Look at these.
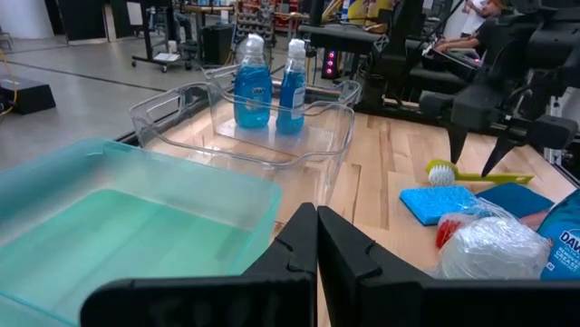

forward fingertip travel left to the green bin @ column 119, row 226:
188 millimetres.
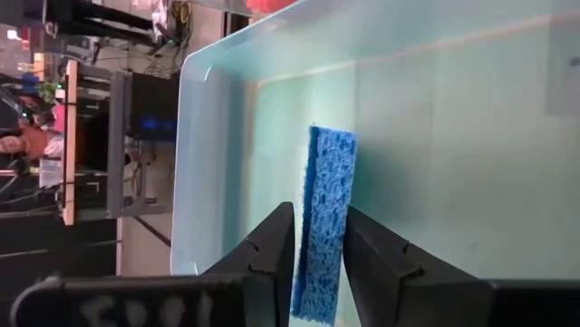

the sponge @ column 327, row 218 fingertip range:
13 millimetres.
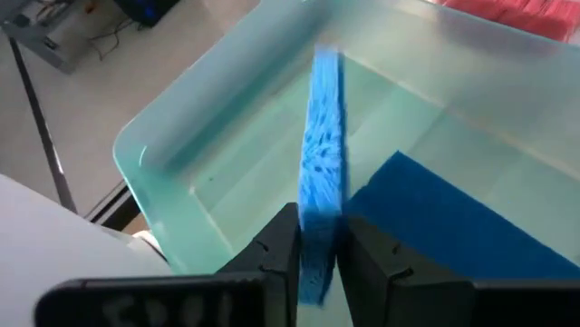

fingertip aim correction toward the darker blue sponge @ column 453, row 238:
Right 72 millimetres; down 30 millimetres.
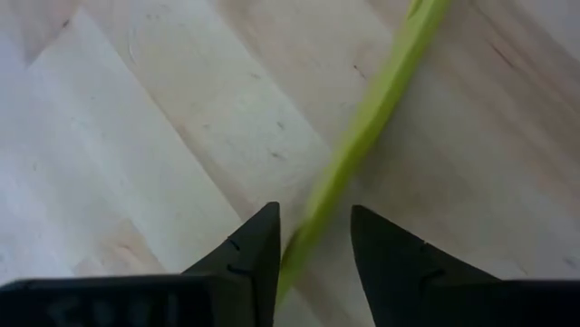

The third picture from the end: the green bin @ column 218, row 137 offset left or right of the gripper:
Left 77 millimetres.
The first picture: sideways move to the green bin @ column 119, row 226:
Left 206 millimetres.
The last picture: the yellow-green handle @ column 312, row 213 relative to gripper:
Left 3 millimetres; up 3 millimetres; back 2 millimetres.
